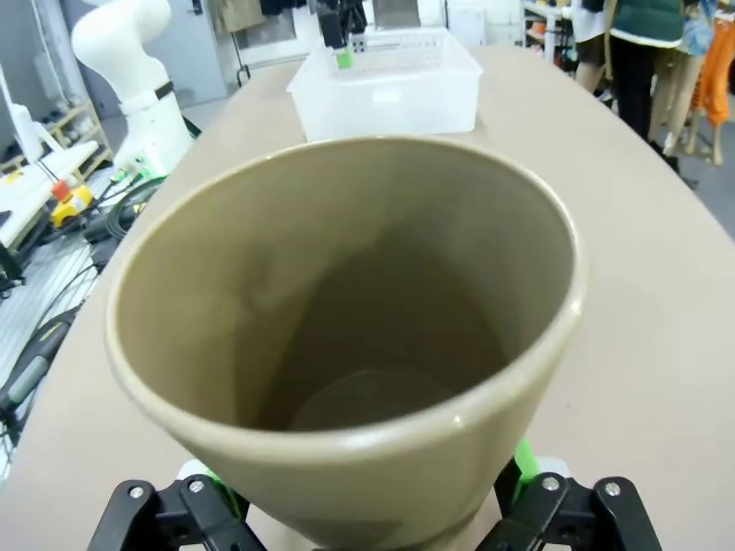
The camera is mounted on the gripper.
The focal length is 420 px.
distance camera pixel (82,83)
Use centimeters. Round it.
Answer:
~308cm.
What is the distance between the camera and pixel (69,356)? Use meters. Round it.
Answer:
~0.27m.
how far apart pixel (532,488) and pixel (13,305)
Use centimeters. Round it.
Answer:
~86cm.
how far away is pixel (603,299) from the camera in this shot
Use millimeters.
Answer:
~252mm.
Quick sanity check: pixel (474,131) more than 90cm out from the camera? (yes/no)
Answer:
No.
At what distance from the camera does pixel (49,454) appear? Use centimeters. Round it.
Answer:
~21cm.
